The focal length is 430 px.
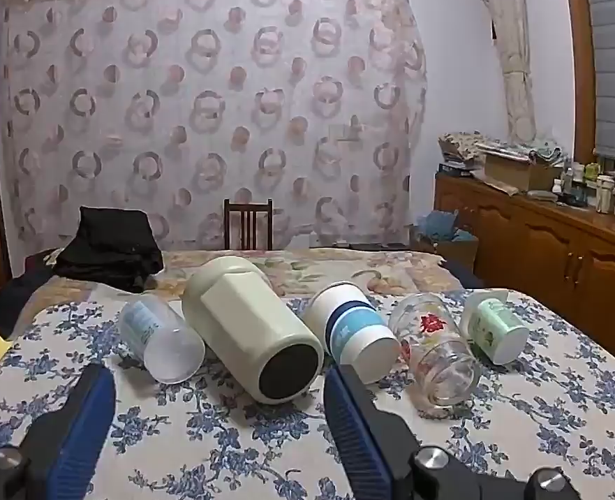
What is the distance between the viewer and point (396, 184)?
2.32 metres

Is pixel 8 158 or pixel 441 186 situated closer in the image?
pixel 8 158

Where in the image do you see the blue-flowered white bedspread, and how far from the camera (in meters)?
[225, 497], 0.234 meters

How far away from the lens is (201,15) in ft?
6.18

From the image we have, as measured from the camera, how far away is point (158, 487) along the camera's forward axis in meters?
0.23

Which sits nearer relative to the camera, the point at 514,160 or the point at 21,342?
the point at 21,342

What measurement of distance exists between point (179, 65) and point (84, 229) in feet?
3.57

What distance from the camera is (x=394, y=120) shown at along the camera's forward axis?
2231 mm

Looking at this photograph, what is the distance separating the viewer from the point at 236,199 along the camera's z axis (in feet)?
7.17

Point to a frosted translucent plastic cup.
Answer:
(158, 339)

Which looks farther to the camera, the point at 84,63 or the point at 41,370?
the point at 84,63

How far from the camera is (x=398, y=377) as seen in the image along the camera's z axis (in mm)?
385

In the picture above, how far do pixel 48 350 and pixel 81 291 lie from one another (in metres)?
0.76

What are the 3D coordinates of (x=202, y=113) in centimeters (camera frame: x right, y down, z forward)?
(-50.8, -68.8, 202.9)

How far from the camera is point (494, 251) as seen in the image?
191.2 cm

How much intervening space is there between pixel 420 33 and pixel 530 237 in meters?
1.29

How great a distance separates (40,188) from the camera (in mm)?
1910

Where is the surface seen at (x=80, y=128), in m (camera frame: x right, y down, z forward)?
(-1.117, -0.629, 1.885)

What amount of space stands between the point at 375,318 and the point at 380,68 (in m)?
2.07
